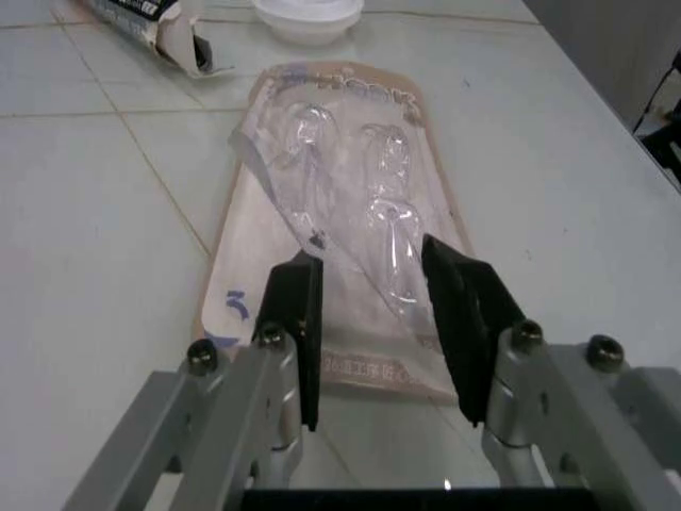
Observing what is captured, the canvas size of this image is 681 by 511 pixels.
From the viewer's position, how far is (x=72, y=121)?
0.196m

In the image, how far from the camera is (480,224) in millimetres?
172

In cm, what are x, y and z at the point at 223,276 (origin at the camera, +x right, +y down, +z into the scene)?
(-4.6, 0.6, 14.2)

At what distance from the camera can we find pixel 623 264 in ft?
0.538

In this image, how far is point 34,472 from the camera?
0.320 ft

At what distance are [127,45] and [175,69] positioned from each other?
0.051 m

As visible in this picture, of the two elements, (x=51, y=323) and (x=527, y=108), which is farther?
(x=527, y=108)

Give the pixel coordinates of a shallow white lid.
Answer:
(309, 16)

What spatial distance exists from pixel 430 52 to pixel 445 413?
0.247m

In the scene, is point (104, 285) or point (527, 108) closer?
point (104, 285)

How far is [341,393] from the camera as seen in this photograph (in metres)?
0.118

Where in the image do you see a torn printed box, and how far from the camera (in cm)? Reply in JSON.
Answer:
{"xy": [149, 27], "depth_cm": 22.2}

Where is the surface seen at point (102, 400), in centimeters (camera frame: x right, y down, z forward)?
(-7.5, 3.5, 11.0)

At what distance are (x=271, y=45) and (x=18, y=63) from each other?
170 millimetres

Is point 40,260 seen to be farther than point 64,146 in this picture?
No

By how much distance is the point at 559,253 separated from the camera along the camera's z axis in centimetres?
16.4

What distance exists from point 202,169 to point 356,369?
11.5 centimetres

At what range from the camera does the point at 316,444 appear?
10.8cm

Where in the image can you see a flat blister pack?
[342,266]

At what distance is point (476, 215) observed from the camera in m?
0.176
